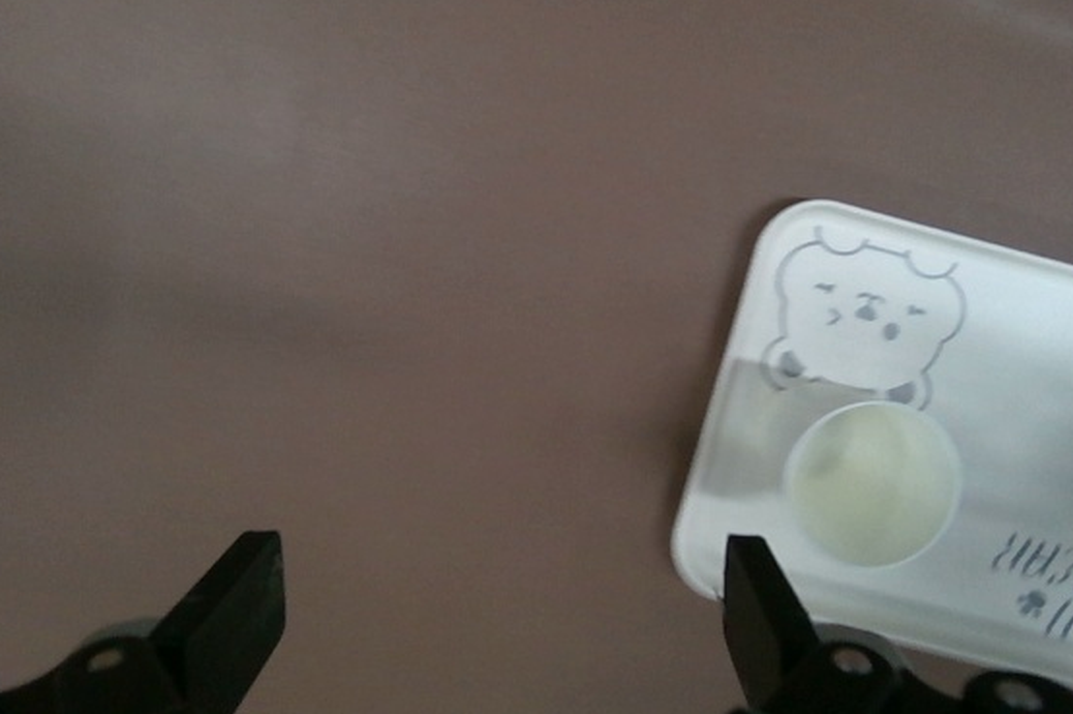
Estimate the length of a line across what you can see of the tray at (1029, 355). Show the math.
Actual size ≈ 22.5 cm
Edge pixels: (911, 645), (1010, 250)
Size in pixels = sqrt((1010 - 911)^2 + (645 - 250)^2) = 407 px
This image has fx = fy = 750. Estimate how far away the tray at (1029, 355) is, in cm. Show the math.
Depth = focal length * actual size / size in pixels = 750 * 22.5 / 407 = 41.5 cm
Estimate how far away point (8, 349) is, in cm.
40.6
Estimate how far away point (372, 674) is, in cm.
42.3
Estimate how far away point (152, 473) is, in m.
0.41
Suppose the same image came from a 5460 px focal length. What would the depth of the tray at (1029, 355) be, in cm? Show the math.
Depth = focal length * actual size / size in pixels = 5460 * 22.5 / 407 = 301.8 cm
